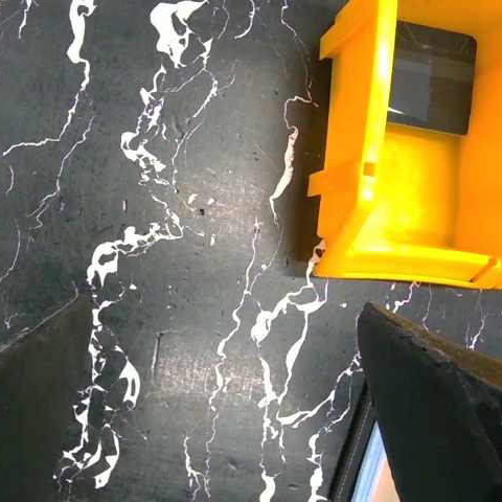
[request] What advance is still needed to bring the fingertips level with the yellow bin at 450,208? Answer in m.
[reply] 0.142 m
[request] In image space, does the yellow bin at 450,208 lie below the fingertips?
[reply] no
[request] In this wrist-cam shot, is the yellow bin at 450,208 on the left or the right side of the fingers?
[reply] right
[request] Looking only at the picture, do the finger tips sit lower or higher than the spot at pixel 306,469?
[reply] higher
